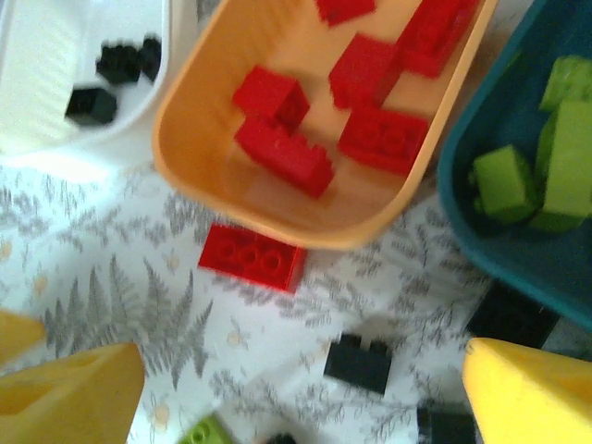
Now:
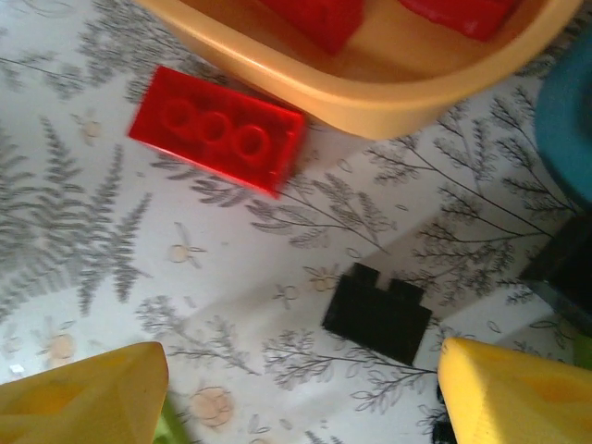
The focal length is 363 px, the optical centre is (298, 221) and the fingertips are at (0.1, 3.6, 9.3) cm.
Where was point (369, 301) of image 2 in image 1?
[352, 357]
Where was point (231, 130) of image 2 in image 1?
[260, 256]
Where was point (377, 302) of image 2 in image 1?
[358, 358]
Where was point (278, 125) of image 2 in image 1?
[287, 250]
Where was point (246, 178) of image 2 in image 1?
[271, 283]
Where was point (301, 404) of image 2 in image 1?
[325, 441]
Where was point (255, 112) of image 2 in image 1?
[273, 243]
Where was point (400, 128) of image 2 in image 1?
[364, 241]
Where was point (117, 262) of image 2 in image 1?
[194, 350]
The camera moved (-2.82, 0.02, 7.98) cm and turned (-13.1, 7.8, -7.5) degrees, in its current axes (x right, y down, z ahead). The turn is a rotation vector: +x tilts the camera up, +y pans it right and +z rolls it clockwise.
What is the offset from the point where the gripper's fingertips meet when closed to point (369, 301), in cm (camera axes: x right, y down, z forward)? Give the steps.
Match in image 1: (352, 357)
Lens distortion: small
With the camera's turn undone = (352, 357) rotated by (13.1, -7.8, 7.5) degrees = (289, 270)
Parallax in x = 289 − 369 = -80 px
Pixels from centre = 289 − 298 = -9 px
Depth = (focal length × move right − pixels from centre × move ahead) ÷ parallax = (363 × (-2.82) − (-9) × 7.98) ÷ (-80) = (-1023.66 − (-71.82)) ÷ (-80) = -951.84 ÷ (-80) = 11.9 cm
Right of the camera = (x − centre x) × depth ÷ focal length = (369 − 298) × 11.9 ÷ 363 = 2.3 cm
Down from the camera = (y − centre y) × depth ÷ focal length = (301 − 221) × 11.9 ÷ 363 = 2.6 cm
From the fingertips = (right, down, depth) − fingertips = (2.3, 2.6, 11.9) − (0.1, 3.6, 9.3) = (2.2, -1.0, 2.6) cm
Would the fingertips close on that exact spot? no
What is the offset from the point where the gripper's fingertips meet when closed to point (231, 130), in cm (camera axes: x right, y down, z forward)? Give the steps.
Match in image 1: (260, 256)
Lens distortion: small
With the camera's turn undone = (260, 256) rotated by (13.1, -7.8, 7.5) degrees = (210, 164)
Parallax in y = 164 − 130 = 34 px
Pixels from centre = 164 − 221 = -57 px
Depth = (focal length × move down − pixels from centre × move ahead) ÷ parallax = (363 × 0.02 − (-57) × 7.98) ÷ 34 = (7.26 − (-454.86)) ÷ 34 = 462.12 ÷ 34 = 13.6 cm
Right of the camera = (x − centre x) × depth ÷ focal length = (231 − 298) × 13.6 ÷ 363 = -2.5 cm
Down from the camera = (y − centre y) × depth ÷ focal length = (130 − 221) × 13.6 ÷ 363 = -3.4 cm
From the fingertips = (right, down, depth) − fingertips = (-2.5, -3.4, 13.6) − (0.1, 3.6, 9.3) = (-2.6, -7.0, 4.3) cm
Would the fingertips close on that exact spot? no
